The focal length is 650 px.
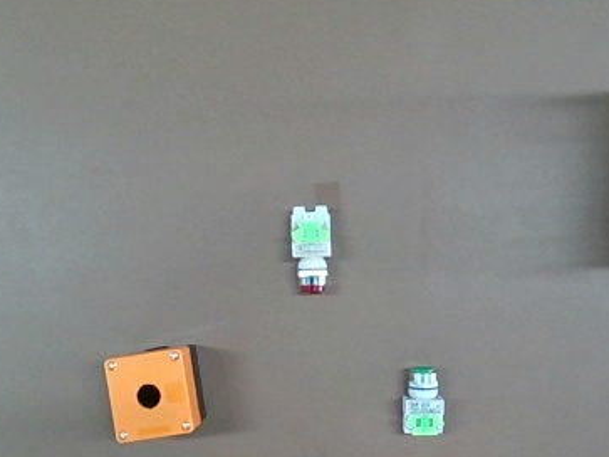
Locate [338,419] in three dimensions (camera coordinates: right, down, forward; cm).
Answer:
(3.3, 18.9, 62.8)

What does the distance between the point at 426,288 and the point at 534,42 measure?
0.264 meters

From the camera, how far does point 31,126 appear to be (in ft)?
2.188

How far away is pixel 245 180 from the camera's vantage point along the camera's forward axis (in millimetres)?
654

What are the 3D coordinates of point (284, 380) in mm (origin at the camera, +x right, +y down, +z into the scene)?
(-20, 151, 634)

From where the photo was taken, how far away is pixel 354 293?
2.099 ft

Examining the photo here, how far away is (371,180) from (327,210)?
2.06 inches

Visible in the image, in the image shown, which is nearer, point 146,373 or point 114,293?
point 146,373

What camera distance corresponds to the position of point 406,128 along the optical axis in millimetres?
653

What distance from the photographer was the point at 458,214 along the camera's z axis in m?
0.643

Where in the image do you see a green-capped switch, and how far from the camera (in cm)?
(423, 404), 60.0 cm

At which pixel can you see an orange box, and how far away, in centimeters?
[151, 392], 58.2 centimeters

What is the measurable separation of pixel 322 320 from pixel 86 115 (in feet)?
1.014

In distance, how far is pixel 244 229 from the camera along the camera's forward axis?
65.0 centimetres

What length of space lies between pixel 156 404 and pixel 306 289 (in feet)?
0.583

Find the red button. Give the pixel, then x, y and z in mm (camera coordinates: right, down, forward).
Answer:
(311, 242), at (7, 15, 622)

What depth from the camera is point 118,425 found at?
1.888 ft

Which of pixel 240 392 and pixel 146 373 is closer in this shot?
pixel 146 373

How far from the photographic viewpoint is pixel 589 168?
25.30 inches
